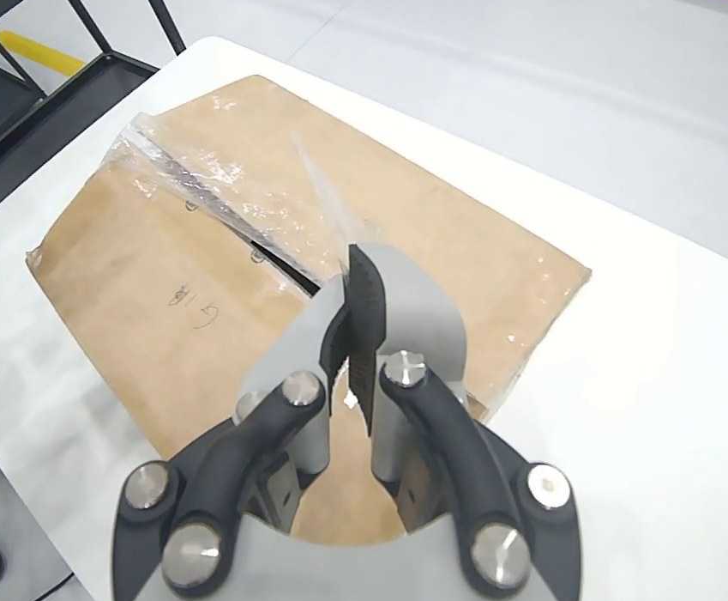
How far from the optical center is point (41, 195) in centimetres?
54.3

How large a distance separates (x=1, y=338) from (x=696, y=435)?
69.3cm

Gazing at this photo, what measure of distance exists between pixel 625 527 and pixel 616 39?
5.652 feet

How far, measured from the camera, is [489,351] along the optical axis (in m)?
0.229

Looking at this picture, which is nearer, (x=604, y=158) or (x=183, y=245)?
(x=183, y=245)

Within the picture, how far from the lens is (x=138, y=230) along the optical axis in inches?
10.80

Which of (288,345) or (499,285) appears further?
(499,285)

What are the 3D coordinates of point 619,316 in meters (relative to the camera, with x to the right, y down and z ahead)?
(0.241, 0.018, 0.386)

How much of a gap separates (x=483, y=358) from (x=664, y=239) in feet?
1.045

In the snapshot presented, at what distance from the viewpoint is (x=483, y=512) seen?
0.065 meters

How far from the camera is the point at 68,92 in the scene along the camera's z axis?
0.926 metres

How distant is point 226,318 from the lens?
0.809ft

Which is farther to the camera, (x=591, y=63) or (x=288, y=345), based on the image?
(x=591, y=63)

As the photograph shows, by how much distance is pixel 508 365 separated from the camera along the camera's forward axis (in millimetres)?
225

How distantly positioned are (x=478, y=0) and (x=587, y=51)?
1.685 feet

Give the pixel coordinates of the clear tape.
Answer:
[321,188]

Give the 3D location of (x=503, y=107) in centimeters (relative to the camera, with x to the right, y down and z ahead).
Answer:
(47.4, -63.4, 131.4)

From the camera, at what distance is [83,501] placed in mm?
384
